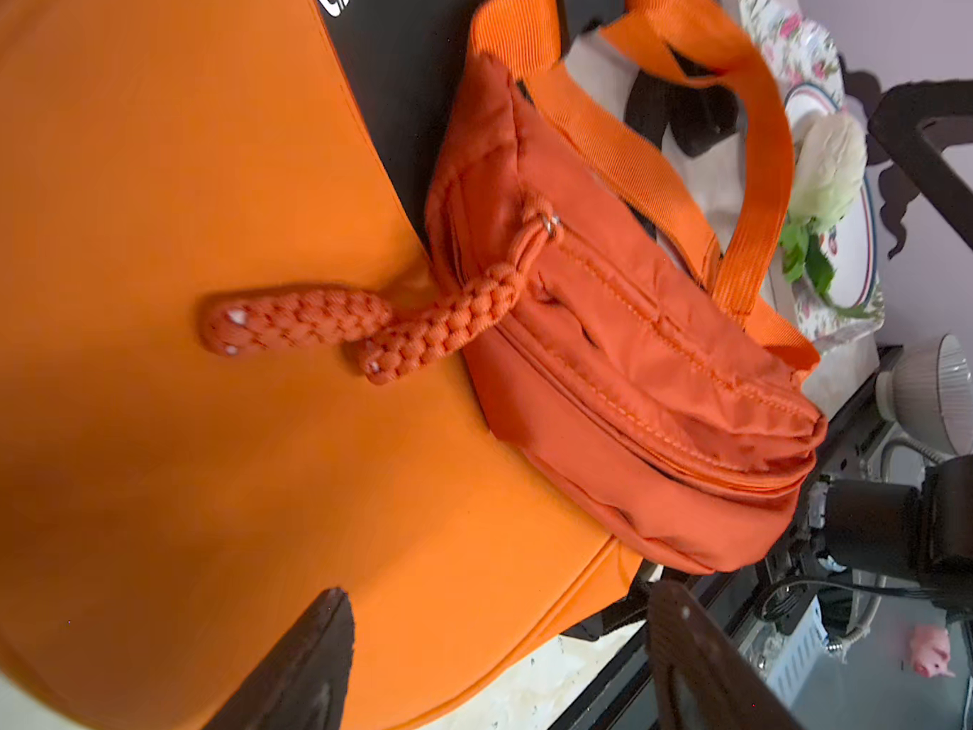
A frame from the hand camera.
1. Turned upside down, would this picture show the black plastic buckle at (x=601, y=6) on the gripper's left?
a. yes
b. no
a
2. If the image gets a direction arrow showing which way the gripper must move to reach the black plastic buckle, does it point right or left?
a. left
b. right
b
